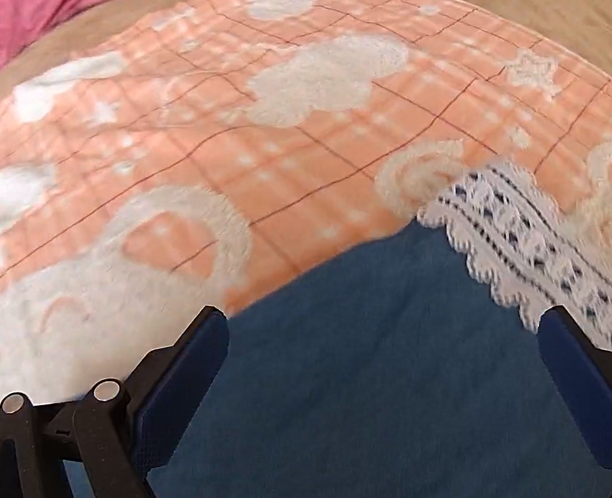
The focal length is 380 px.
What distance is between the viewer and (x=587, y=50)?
10.85 inches

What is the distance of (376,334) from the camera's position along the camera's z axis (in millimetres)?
169

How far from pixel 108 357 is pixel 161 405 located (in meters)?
0.150

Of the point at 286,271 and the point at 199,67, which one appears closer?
the point at 286,271

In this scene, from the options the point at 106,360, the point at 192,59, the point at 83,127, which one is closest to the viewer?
the point at 106,360

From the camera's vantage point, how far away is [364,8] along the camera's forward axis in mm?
336

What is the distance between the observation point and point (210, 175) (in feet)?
0.806

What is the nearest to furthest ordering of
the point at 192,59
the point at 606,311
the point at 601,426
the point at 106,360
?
1. the point at 601,426
2. the point at 606,311
3. the point at 106,360
4. the point at 192,59

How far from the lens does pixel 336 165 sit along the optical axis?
24.0 cm

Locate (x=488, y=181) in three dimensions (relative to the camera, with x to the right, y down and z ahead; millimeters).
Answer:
(96, -35, 184)

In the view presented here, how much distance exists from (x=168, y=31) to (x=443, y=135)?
1.026 feet

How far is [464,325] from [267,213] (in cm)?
12.7

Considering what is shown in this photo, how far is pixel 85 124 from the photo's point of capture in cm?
29.2

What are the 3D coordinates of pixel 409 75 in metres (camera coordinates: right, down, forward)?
(0.078, -0.137, 0.273)

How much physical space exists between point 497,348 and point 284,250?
0.399ft

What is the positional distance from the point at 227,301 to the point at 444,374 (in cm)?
11.5

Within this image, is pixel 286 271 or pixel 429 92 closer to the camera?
pixel 286 271

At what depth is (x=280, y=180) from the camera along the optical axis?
23.8cm

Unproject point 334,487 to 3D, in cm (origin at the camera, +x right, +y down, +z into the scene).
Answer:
(0.7, 10.2, 14.1)

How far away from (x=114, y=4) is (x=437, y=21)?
19.46 inches

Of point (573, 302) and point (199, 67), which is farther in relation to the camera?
point (199, 67)

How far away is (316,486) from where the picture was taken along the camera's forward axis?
0.467ft

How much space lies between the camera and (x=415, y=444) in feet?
0.471
